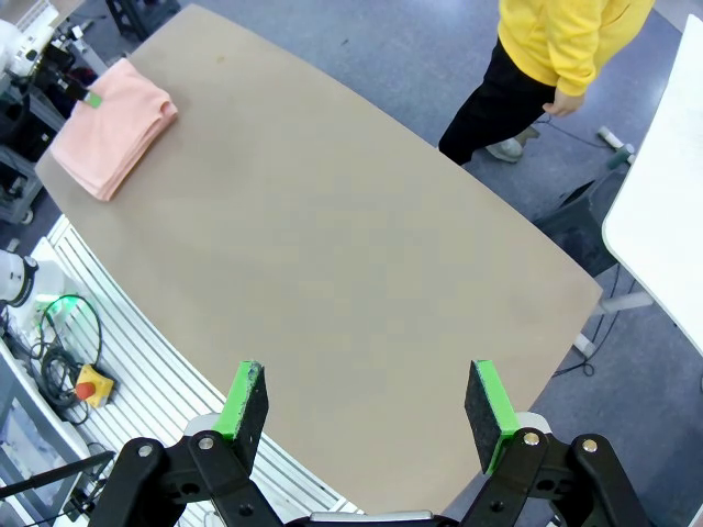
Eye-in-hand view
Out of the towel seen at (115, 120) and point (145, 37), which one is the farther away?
point (145, 37)
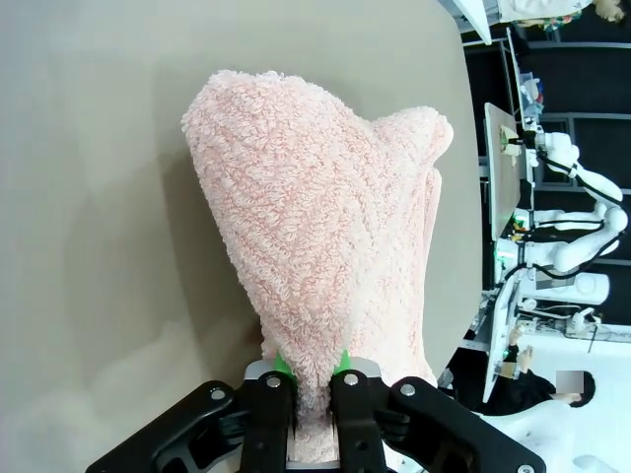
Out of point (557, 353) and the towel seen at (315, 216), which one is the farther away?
point (557, 353)
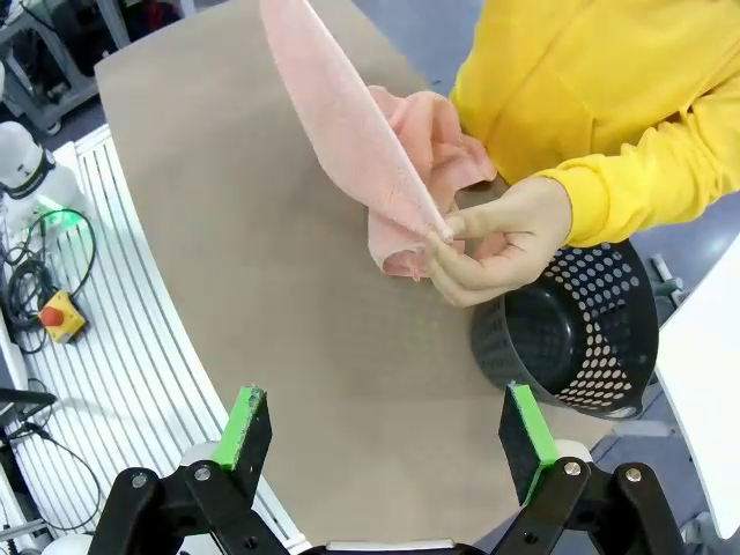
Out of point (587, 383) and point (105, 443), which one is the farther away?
point (105, 443)
